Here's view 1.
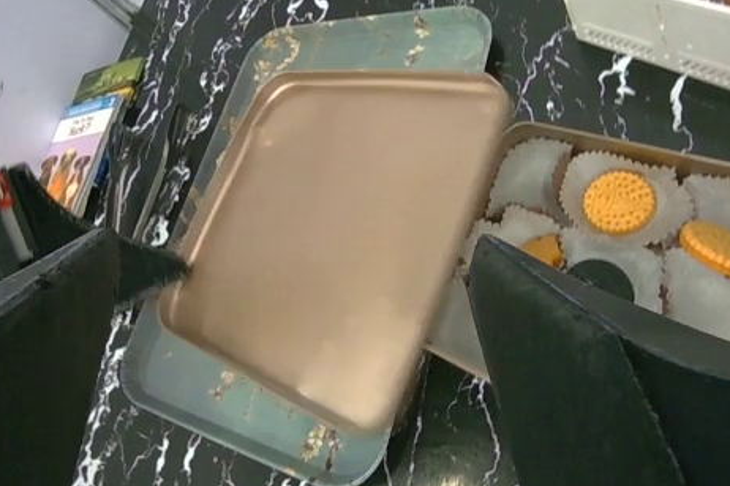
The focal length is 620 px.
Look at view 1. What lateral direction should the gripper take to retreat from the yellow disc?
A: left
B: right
A
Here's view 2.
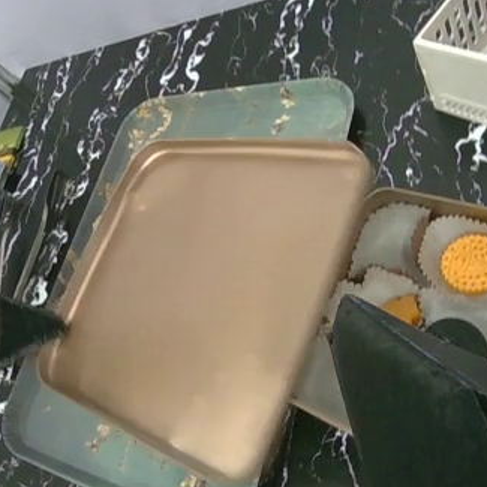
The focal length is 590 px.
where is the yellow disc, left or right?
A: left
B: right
B
